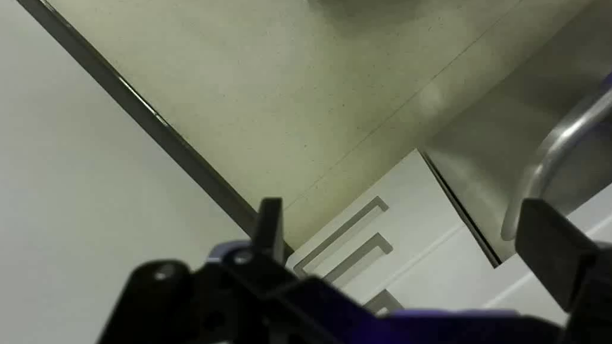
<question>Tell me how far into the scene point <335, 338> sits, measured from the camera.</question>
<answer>8.0 cm</answer>
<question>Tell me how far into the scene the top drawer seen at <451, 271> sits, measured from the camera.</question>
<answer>48.8 cm</answer>
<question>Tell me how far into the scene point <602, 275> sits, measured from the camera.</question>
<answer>10.3 cm</answer>
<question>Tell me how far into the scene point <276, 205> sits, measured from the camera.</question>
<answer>15.0 cm</answer>
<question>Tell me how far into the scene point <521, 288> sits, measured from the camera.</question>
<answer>35.9 cm</answer>
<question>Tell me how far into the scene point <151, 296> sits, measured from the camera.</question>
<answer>9.9 cm</answer>
